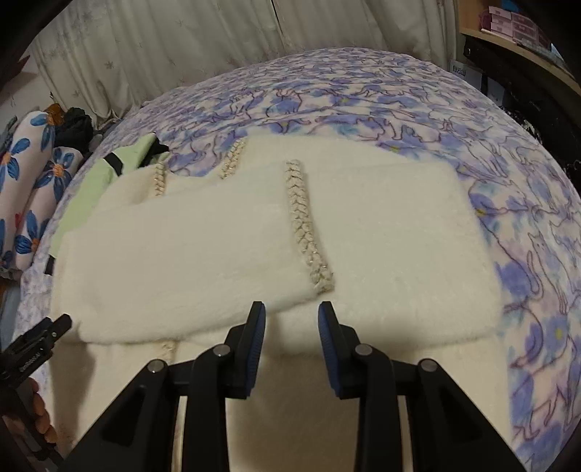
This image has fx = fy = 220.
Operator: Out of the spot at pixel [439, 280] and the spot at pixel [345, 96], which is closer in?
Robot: Comparing how far the spot at pixel [439, 280] and the spot at pixel [345, 96] are from the camera, the nearer is the spot at pixel [439, 280].
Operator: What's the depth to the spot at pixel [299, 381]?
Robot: Looking through the camera, the spot at pixel [299, 381] is about 12.2 cm away.
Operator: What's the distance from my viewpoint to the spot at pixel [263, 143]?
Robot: By my estimate, the spot at pixel [263, 143] is 25.4 cm from the camera.
